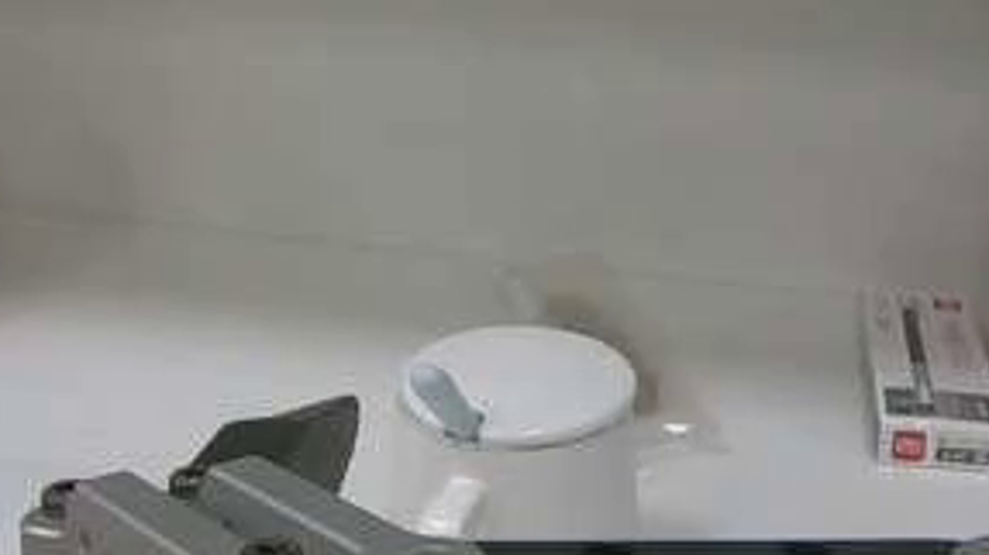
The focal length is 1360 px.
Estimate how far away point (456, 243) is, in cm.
82.9
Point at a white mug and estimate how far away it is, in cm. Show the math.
Pixel: (515, 418)
Edge pixels: (398, 434), (632, 434)
Span in the image = 632 - 398 = 234 px
Physical span ≈ 8.1 cm
Depth = focal length · physical span / span in the image = 1360 · 8.1 / 234 = 47.1 cm
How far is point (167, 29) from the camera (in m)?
0.828
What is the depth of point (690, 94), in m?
0.774
